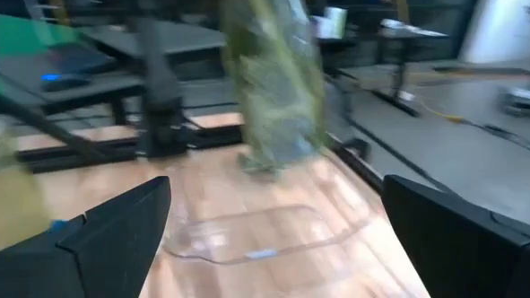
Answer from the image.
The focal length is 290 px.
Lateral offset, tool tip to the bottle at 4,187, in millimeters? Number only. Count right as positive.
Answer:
-323
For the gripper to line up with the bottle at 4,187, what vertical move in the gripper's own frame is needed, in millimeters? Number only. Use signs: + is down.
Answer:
129
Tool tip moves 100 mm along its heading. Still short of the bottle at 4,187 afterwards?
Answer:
Yes
